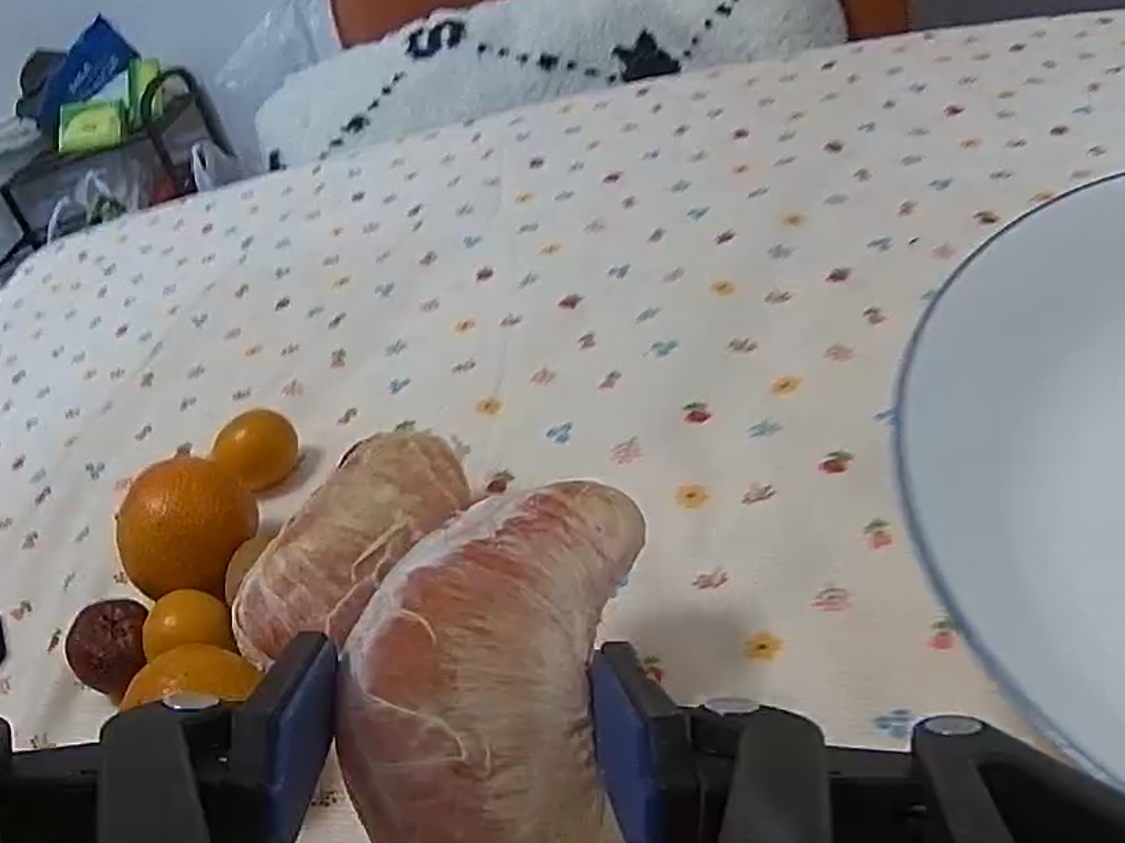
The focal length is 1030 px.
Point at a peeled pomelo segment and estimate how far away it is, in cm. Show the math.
Pixel: (399, 482)
Endpoints: (250, 654), (441, 439)
Apparent size = √((441 − 250)² + (654 − 439)²) = 288 px
True size ≈ 7.0 cm
Distance from the camera = focal length × true size / apparent size = 1030 × 7.0 / 288 = 25.0 cm
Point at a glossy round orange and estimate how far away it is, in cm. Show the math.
Pixel: (184, 521)
Endpoints: (145, 593), (217, 464)
Apparent size = √((217 − 145)² + (593 − 464)²) = 148 px
True size ≈ 3.9 cm
Distance from the camera = focal length × true size / apparent size = 1030 × 3.9 / 148 = 27.1 cm
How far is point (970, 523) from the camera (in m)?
0.177
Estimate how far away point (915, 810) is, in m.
0.083
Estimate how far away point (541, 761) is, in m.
0.119
